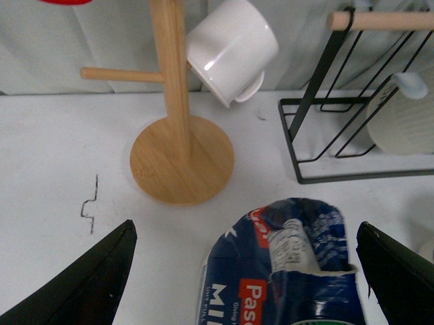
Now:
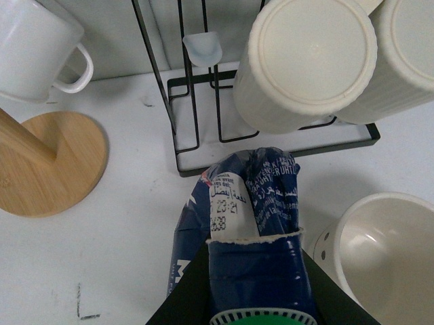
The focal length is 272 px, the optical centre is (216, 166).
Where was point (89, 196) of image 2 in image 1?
[221, 192]
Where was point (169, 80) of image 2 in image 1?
[282, 100]
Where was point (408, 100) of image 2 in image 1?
out of view
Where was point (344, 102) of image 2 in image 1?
out of view
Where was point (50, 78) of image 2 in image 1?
[243, 89]
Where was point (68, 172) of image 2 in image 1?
[204, 169]
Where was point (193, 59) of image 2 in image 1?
[404, 92]
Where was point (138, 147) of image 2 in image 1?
[258, 154]
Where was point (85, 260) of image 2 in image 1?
hidden
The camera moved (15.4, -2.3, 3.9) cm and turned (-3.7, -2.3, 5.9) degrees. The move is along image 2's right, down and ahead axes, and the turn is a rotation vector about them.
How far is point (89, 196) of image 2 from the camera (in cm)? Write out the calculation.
In image 1: (221, 192)
Lens distortion: small
With the camera's turn undone = (221, 192) rotated by (3.7, 2.3, -5.9) degrees = (234, 173)
Parallax in x = 234 - 89 = 145 px
Pixels from centre = 234 - 216 = 18 px
Depth = (focal length * move right - pixels from centre * move ahead) / parallax = (272 * 15.4 - 18 * 3.9) / 145 = (4188.8 - 70.2) / 145 = 4118.6 / 145 = 28.4 cm
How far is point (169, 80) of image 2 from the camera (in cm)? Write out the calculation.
In image 1: (282, 100)
Lens distortion: small
With the camera's turn undone = (282, 100) rotated by (3.7, 2.3, -5.9) degrees = (287, 73)
Parallax in x = 287 - 169 = 118 px
Pixels from centre = 287 - 216 = 71 px
Depth = (focal length * move right - pixels from centre * move ahead) / parallax = (272 * 15.4 - 71 * 3.9) / 118 = (4188.8 - 276.9) / 118 = 3911.9 / 118 = 33.2 cm
